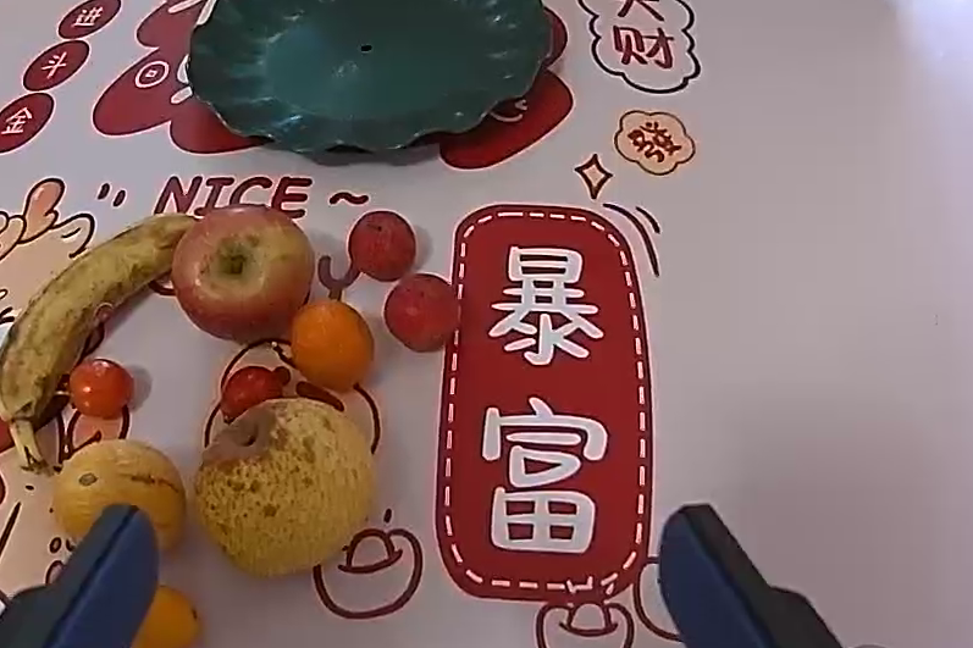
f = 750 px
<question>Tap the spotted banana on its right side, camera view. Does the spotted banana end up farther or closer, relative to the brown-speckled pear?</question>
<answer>Farther</answer>
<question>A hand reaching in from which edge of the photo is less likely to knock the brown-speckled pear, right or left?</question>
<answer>Right</answer>
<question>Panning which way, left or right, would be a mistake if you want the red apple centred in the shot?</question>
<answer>Right</answer>
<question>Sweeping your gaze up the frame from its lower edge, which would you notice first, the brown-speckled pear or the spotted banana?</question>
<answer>The brown-speckled pear</answer>
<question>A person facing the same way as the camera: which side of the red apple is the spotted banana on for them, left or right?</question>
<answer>Left</answer>
